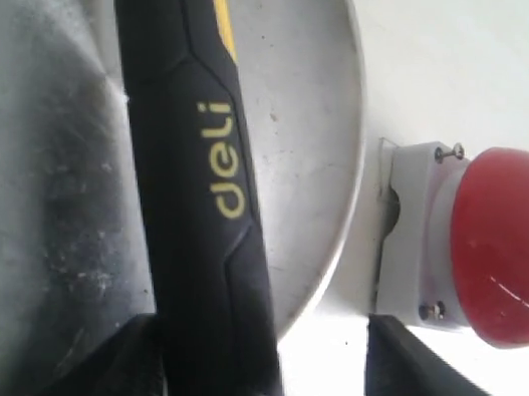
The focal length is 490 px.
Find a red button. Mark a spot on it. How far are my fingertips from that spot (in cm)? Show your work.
Where the fingertips would meet: pixel (270, 349), depth: about 12.0 cm
Red button: pixel (519, 221), depth: about 19.6 cm
Ahead = object depth - fingertip depth = 19.6 - 12.0 = 7.6 cm
Right of the fingertips: about 9.9 cm
Down from the fingertips: about -3.1 cm
Distance = sqrt(ahead^2 + right^2 + down^2) = sqrt(7.6^2 + 9.9^2 + (-3.1)^2) = 12.9 cm
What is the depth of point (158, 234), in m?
0.106
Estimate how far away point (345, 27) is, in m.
0.191
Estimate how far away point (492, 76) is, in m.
0.311
